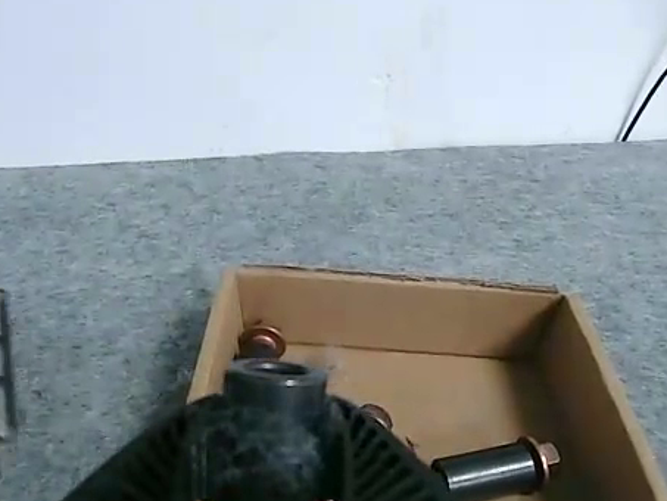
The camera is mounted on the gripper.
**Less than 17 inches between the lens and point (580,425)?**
yep

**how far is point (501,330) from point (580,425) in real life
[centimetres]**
5.4 centimetres

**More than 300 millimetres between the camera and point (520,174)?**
yep

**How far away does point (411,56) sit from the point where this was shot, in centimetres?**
46.2 centimetres

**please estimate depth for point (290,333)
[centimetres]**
29.3 centimetres

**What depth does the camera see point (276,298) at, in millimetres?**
283 millimetres

